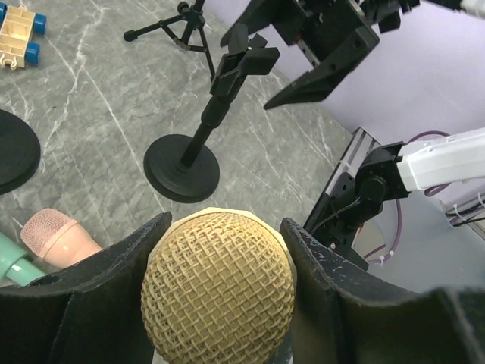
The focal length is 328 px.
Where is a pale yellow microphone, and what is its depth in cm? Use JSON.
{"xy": [217, 284], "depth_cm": 8.8}
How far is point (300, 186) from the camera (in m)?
0.571
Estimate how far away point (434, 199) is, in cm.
76.1
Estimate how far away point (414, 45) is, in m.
0.628
